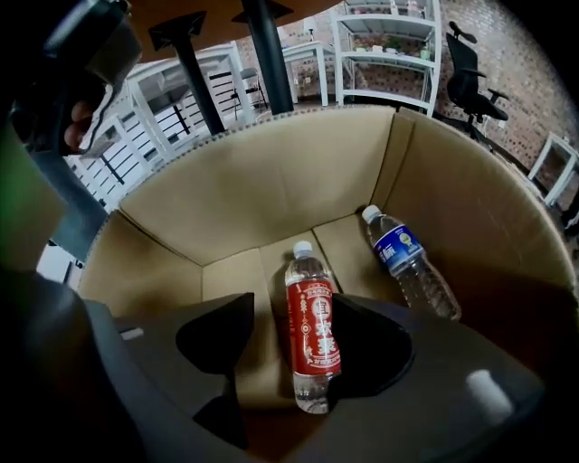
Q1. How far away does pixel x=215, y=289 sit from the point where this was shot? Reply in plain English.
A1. It's roughly 9.1 inches from the lens.

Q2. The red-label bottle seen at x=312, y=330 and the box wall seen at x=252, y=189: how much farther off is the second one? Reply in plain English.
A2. 1.6 inches, approximately.

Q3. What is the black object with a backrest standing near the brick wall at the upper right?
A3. It is an office chair.

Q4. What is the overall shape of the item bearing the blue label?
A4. Roughly cylindrical

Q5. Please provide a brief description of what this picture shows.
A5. A gripper is positioned over an open tan container holding two clear plastic bottles, one with a red label and one with a blue label, with white furniture and a brick wall in the background.

